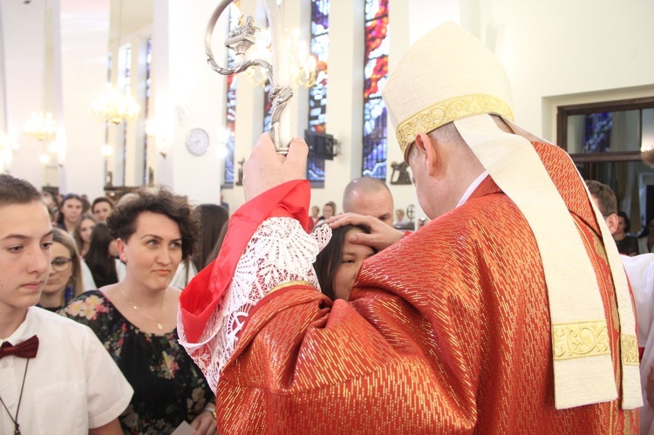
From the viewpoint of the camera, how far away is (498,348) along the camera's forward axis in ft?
3.01

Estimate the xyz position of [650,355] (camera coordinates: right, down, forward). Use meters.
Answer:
(1.19, 0.51, 1.94)

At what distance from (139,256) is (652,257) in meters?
2.26

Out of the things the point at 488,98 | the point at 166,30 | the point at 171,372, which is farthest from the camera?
the point at 166,30

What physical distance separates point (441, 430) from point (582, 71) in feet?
24.7

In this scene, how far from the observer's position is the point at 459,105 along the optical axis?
1.21 m

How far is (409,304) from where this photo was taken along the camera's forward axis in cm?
97

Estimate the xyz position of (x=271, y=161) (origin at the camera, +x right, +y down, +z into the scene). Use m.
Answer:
(-0.12, -0.12, 1.15)

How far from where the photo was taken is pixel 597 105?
735 cm

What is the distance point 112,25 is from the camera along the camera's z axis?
19500mm

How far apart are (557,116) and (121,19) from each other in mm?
16628

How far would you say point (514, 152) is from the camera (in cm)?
107

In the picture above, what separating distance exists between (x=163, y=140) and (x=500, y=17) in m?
5.68

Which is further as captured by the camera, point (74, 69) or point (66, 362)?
point (74, 69)

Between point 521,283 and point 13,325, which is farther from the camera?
point 13,325

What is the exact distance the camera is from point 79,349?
175 cm

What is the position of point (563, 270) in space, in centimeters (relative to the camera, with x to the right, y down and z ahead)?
(43, 10, 96)

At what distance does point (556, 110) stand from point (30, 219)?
7.53 metres

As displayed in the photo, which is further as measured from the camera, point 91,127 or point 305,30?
point 305,30

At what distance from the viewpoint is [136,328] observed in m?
2.30

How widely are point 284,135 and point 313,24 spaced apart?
1343 centimetres

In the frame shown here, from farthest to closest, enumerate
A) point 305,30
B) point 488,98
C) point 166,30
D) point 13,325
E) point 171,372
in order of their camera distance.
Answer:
1. point 305,30
2. point 166,30
3. point 171,372
4. point 13,325
5. point 488,98

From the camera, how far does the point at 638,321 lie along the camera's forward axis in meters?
2.09
